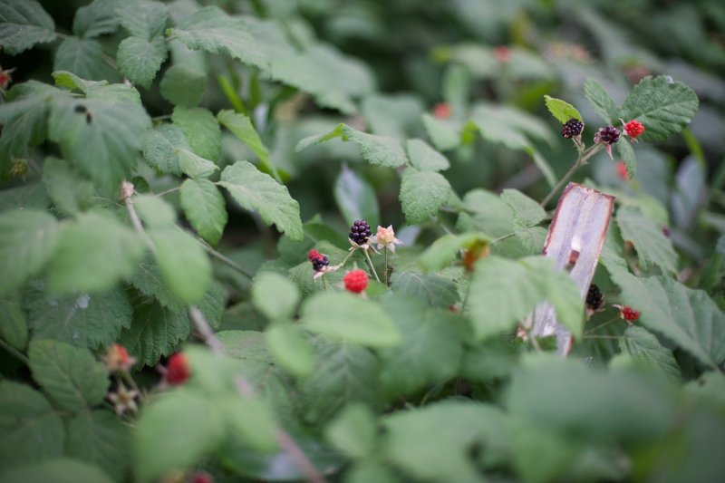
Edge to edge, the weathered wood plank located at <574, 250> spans 0.042 m.
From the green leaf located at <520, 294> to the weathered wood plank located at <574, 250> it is 0.111 m.
